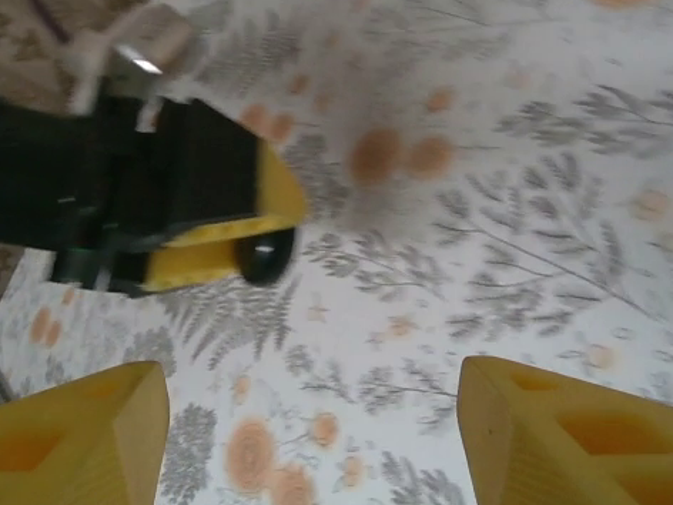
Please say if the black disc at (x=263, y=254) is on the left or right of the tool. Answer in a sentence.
For alignment with the black disc at (x=263, y=254), the direction of travel is left.
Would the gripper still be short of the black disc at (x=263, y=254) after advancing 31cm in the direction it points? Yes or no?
no
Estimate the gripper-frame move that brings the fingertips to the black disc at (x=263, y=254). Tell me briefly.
You'd move 2.0cm left, 6.8cm down and 14.2cm forward.
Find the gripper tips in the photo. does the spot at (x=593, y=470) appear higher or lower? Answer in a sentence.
In the photo, the spot at (x=593, y=470) appears lower than the gripper tips.
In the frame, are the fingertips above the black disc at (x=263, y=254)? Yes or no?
No.
